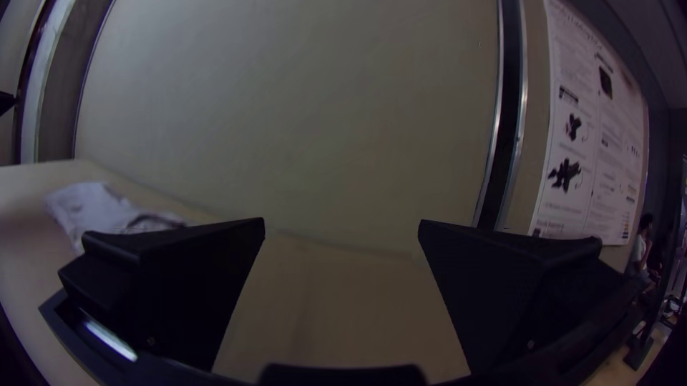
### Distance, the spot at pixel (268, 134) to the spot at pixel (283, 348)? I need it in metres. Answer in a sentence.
Between the spot at pixel (268, 134) and the spot at pixel (283, 348), the distance is 0.46 m.

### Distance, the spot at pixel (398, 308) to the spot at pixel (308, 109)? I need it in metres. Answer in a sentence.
Between the spot at pixel (398, 308) and the spot at pixel (308, 109), the distance is 0.46 m.

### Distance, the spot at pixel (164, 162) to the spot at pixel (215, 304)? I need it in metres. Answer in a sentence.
Between the spot at pixel (164, 162) and the spot at pixel (215, 304), the distance is 0.68 m.

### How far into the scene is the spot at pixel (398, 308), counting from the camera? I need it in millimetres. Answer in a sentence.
From the viewpoint of this photo, the spot at pixel (398, 308) is 337 mm away.

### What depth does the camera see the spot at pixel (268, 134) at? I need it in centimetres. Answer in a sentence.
Seen from the camera, the spot at pixel (268, 134) lies at a depth of 56 cm.

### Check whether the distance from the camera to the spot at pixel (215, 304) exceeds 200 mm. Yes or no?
no

